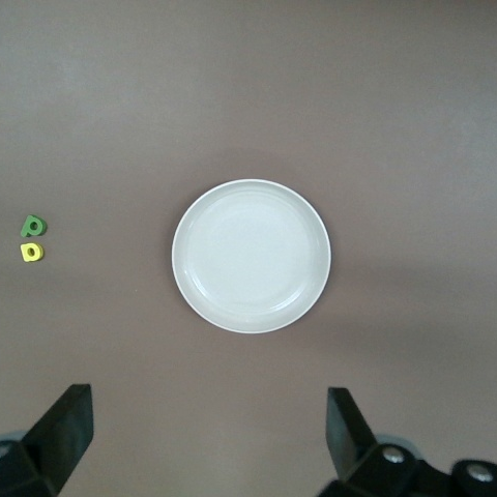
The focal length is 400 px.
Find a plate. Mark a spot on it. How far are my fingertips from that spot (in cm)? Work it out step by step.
Where the fingertips would meet: at (213, 396), depth ≈ 16.4 cm
Plate: at (252, 251), depth ≈ 52.0 cm
Forward = object depth - fingertip depth = 52.0 - 16.4 = 35.6 cm
Right of the fingertips ≈ 2.7 cm
Down from the fingertips ≈ -5.9 cm
Straight-line distance = √(forward² + right² + down²) = √(35.6² + 2.7² + (-5.9)²) = 36.2 cm
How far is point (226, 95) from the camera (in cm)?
48.6
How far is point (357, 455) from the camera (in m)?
0.113
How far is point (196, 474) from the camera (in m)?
0.601
